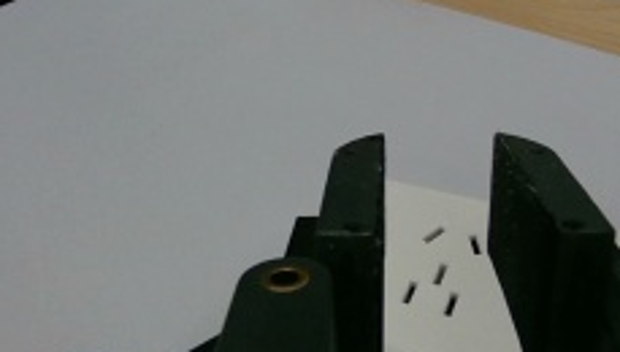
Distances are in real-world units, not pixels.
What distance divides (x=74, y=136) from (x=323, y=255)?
262 millimetres

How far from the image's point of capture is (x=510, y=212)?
0.318 feet

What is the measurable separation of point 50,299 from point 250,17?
0.691 ft

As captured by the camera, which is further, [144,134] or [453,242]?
[144,134]

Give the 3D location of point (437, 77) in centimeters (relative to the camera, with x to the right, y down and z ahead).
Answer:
(6.5, -5.0, 29.2)

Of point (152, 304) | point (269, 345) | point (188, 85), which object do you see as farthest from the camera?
point (188, 85)

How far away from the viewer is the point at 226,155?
27.6 cm

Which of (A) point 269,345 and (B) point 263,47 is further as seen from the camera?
(B) point 263,47

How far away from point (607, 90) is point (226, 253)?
186 millimetres

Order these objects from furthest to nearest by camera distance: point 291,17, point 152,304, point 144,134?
1. point 291,17
2. point 144,134
3. point 152,304

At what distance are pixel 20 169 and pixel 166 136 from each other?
68mm

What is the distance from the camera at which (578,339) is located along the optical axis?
0.08m

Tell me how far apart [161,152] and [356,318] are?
0.22 metres

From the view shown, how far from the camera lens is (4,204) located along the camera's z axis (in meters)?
0.28

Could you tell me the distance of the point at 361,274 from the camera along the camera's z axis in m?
0.08

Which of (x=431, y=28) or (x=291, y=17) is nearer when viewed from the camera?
(x=431, y=28)

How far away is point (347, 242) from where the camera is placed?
0.07 meters

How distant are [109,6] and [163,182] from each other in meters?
0.20

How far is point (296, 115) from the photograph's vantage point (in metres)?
0.29

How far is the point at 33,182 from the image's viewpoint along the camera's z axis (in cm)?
28.5

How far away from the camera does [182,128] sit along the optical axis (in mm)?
297

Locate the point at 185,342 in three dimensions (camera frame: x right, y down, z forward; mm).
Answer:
(-40, 55, 206)

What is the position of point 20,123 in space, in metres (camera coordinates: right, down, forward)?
(-0.148, -0.028, 0.325)
